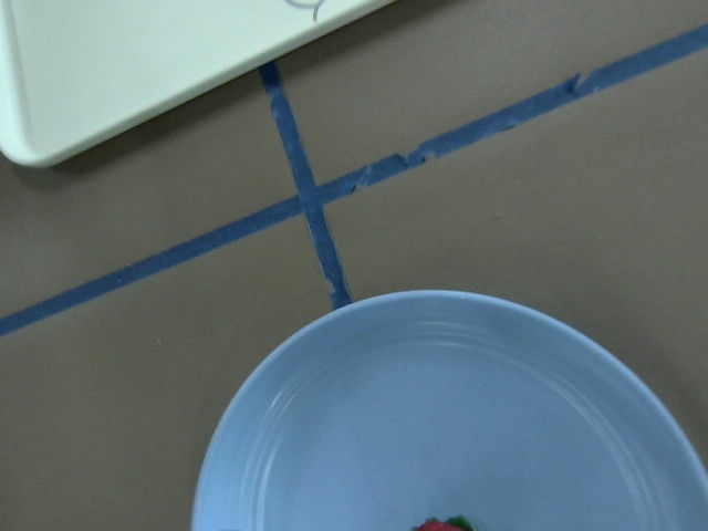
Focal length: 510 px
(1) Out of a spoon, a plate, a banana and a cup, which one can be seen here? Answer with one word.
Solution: plate
(2) Find how much deeper pixel (144, 455) is than the plate at (443, 420) in this image. (in centimeters) Don't use digits.
Solution: four centimetres
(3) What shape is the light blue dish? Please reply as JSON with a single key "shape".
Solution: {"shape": "round"}
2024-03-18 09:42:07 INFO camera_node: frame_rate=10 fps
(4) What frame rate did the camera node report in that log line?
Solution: The camera node reported a frame rate of 10 fps.
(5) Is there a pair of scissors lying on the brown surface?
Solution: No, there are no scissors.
